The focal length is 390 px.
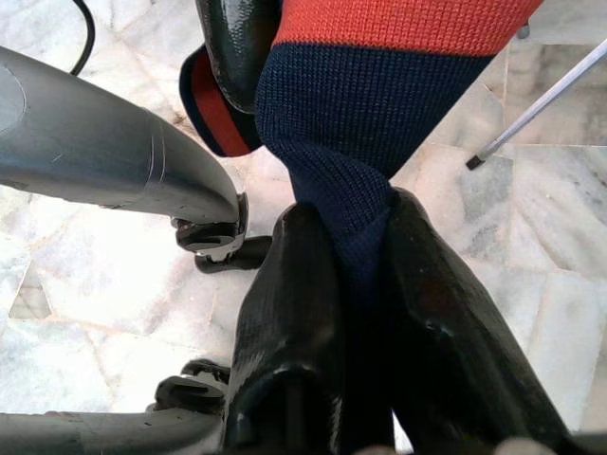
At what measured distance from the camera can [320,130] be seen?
76 millimetres

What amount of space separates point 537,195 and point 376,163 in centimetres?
93.1

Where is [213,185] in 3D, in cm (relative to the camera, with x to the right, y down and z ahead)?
(-9.3, -3.9, 39.4)

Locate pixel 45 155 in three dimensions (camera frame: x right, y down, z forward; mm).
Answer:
(-172, -45, 251)

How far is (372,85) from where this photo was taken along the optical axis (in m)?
0.071

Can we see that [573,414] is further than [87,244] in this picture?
No

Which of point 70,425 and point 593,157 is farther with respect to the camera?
point 593,157

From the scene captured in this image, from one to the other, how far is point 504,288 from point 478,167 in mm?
282

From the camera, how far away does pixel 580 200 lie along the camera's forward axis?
2.782ft

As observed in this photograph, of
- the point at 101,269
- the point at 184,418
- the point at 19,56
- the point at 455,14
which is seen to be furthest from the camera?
the point at 101,269

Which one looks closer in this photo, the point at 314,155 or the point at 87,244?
the point at 314,155

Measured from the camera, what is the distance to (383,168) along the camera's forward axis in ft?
0.263

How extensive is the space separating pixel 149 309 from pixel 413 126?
33.64 inches

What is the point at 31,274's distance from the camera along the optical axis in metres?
0.883

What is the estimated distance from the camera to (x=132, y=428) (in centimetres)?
32.1

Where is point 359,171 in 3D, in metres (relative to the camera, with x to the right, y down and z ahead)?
(0.010, -0.010, 0.072)

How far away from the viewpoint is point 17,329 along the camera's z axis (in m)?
0.847

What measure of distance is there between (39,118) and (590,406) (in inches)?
37.42

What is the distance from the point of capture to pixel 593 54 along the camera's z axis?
701 millimetres

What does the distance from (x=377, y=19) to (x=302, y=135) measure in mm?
24

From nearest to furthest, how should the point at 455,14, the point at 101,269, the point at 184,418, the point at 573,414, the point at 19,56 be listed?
1. the point at 455,14
2. the point at 19,56
3. the point at 184,418
4. the point at 573,414
5. the point at 101,269

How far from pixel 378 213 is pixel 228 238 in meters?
0.445

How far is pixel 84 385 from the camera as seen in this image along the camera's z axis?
792 millimetres
